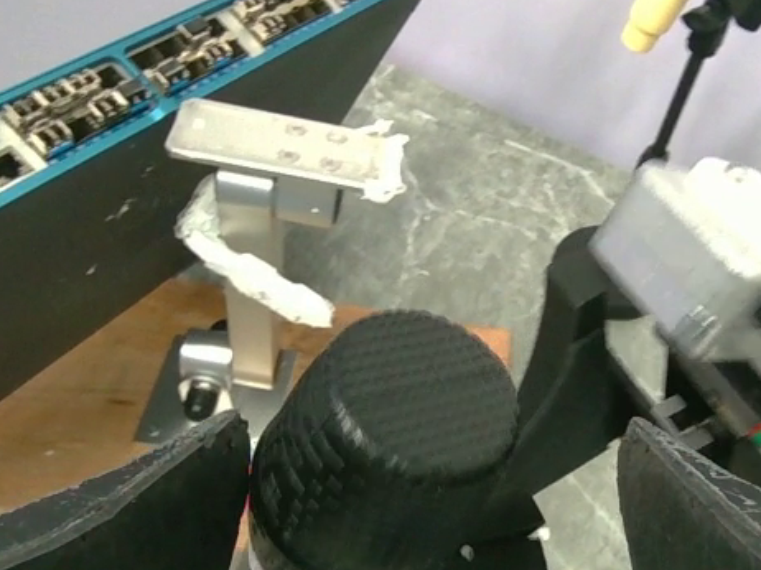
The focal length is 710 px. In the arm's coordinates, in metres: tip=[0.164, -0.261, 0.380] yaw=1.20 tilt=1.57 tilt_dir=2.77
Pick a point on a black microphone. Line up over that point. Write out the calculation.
Black microphone: at (384, 447)
Where the gripper would land: (433, 428)
Gap right in the picture ≈ -0.010 m
Gap up in the picture ≈ -0.023 m
Picture right, in the arm's axes = (cos(yaw), sin(yaw)) = (cos(1.20), sin(1.20)) = (0.362, 0.932)
Picture up, in the arm's axes = (-sin(yaw), cos(yaw)) = (-0.932, 0.362)
Move = gap right × picture right + gap up × picture up = -0.010 × (0.362, 0.932) + (-0.023) × (-0.932, 0.362) = (0.018, -0.018) m
Goal = tip + move = (0.164, -0.261) + (0.018, -0.018) = (0.182, -0.279) m
Length of the move = √(0.018² + (-0.018)²) = 0.025 m
Lined up already (within 0.02 m)? 0.025 ≥ 0.02, so no
